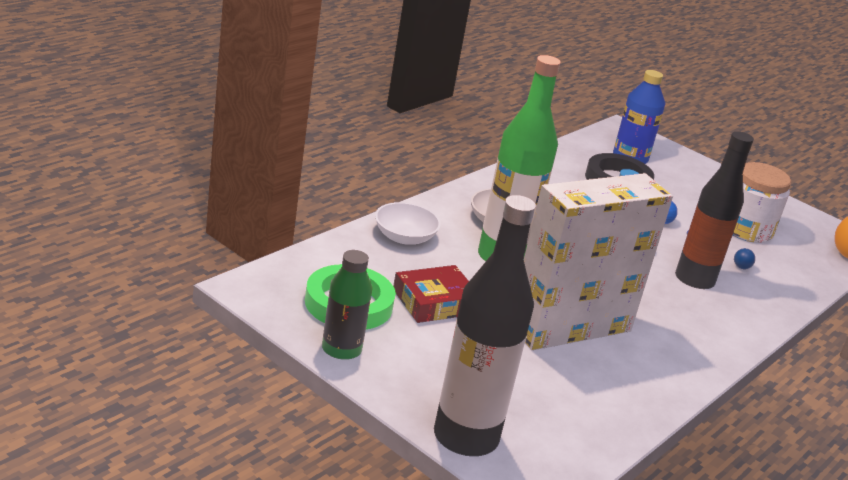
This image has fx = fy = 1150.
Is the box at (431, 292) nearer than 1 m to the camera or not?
Nope.
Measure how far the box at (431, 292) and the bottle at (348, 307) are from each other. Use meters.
Roughly 0.17 m.
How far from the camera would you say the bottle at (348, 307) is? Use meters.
Roughly 1.33 m.
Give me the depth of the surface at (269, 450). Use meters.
Roughly 2.31 m.
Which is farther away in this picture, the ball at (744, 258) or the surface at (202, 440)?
The surface at (202, 440).
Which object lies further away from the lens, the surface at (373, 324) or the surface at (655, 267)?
The surface at (655, 267).
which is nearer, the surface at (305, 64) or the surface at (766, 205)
The surface at (766, 205).
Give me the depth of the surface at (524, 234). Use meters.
Roughly 1.14 m.
